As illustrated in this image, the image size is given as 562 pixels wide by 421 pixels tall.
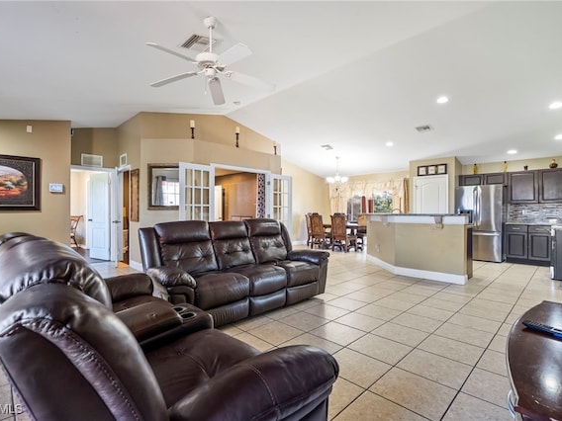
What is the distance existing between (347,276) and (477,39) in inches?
145

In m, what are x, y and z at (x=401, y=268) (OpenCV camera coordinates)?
(2.07, 1.00, 5.16)

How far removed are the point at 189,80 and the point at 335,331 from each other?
3.67 metres

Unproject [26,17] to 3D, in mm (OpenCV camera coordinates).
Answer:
(-2128, -1614, 2379)

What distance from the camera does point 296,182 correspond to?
9.45m

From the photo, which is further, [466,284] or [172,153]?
[172,153]

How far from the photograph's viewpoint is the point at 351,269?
18.5 ft

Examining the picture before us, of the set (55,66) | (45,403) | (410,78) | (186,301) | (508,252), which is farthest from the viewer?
(508,252)

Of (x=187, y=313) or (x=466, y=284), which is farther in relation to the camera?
(x=466, y=284)

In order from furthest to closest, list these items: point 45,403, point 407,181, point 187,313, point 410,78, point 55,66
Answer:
point 407,181 > point 410,78 > point 55,66 > point 187,313 > point 45,403

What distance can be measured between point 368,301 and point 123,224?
5316mm

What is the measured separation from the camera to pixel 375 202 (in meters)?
9.58

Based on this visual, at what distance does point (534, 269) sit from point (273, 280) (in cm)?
579

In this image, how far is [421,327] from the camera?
114 inches

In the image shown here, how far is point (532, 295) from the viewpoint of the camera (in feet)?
13.2

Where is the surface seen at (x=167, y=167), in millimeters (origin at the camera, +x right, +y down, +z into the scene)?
(-2109, -798, 5382)

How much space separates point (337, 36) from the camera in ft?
10.8

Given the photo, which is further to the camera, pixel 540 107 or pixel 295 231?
pixel 295 231

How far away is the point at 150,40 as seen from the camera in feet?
9.87

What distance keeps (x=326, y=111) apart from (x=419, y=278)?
3.43 m

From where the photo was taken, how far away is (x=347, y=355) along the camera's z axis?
7.69 ft

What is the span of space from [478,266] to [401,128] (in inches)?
127

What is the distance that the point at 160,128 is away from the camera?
545 cm
